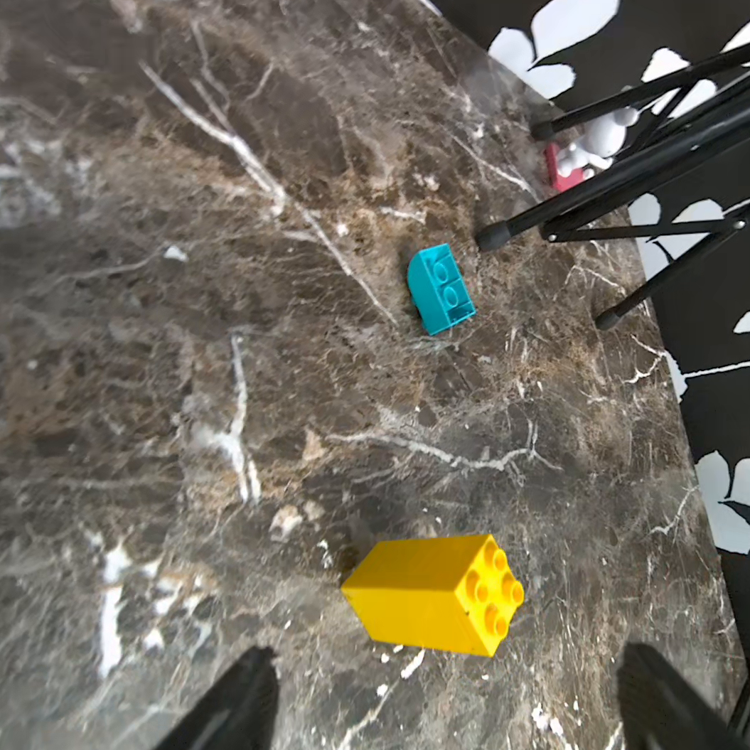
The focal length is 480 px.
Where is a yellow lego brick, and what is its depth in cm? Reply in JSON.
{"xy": [436, 592], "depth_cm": 18.7}
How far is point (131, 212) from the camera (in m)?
0.202
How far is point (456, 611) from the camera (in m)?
0.186
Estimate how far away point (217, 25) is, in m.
0.253
